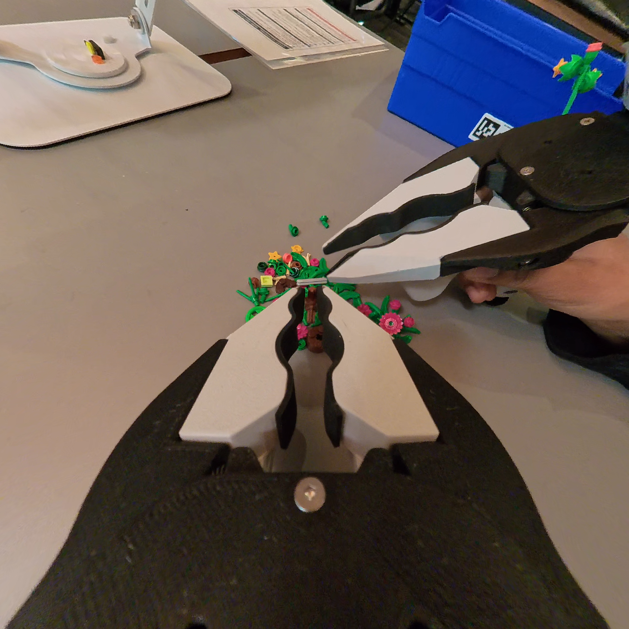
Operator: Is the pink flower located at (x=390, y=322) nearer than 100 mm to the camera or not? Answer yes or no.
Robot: No.
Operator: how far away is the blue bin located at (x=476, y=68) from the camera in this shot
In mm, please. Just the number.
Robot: 290
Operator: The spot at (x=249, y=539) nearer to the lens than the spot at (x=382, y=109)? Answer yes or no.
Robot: Yes.
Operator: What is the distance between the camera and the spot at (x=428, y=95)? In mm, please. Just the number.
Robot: 330
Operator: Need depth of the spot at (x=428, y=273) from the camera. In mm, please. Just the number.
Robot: 141
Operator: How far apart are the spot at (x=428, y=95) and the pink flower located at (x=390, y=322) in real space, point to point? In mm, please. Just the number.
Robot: 335
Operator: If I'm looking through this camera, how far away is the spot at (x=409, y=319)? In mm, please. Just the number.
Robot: 198
